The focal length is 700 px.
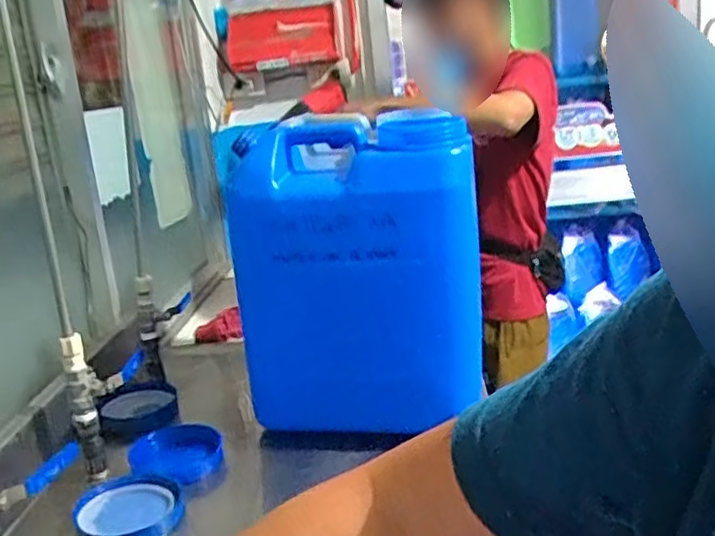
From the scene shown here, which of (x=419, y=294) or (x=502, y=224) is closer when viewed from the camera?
(x=419, y=294)

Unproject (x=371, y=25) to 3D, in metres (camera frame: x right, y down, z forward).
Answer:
(0.041, -0.703, 2.032)

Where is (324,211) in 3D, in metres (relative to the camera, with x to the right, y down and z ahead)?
(-0.041, -0.071, 0.881)

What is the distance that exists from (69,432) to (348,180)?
506mm

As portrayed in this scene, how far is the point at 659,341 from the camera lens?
267 millimetres

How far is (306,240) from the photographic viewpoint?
2.895ft

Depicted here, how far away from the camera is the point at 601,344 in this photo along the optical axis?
0.30 metres

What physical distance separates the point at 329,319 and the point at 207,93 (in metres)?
1.09

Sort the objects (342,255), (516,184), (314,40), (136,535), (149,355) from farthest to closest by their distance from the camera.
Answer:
(314,40) → (516,184) → (149,355) → (342,255) → (136,535)

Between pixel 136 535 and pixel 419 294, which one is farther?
pixel 419 294

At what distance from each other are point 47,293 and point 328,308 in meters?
0.51

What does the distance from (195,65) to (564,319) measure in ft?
5.93

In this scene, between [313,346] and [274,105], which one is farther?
[274,105]

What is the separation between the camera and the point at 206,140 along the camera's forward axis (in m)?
1.84

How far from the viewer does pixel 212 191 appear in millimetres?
1940

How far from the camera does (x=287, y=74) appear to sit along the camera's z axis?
82.16 inches

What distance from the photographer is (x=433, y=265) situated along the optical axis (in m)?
0.90

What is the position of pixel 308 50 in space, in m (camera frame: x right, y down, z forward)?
(-0.142, -0.629, 2.027)

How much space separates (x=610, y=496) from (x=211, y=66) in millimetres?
1686

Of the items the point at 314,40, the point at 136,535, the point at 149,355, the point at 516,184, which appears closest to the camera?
the point at 136,535

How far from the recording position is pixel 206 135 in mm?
1834

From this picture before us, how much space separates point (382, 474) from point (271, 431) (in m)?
0.62

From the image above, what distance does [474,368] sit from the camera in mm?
961
